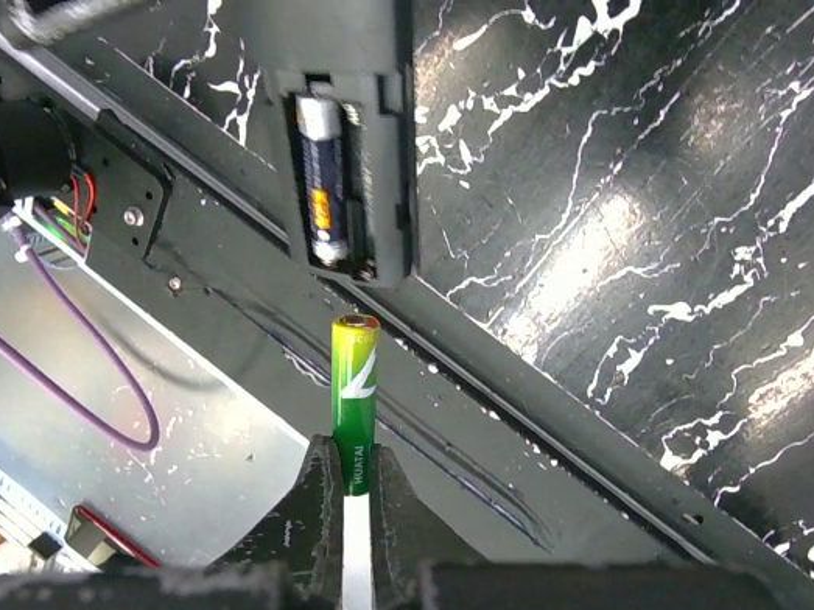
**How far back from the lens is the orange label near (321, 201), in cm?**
15.2

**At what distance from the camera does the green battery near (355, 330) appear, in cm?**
12.6

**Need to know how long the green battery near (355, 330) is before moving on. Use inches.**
1.6

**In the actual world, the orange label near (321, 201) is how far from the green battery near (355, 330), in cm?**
4.4

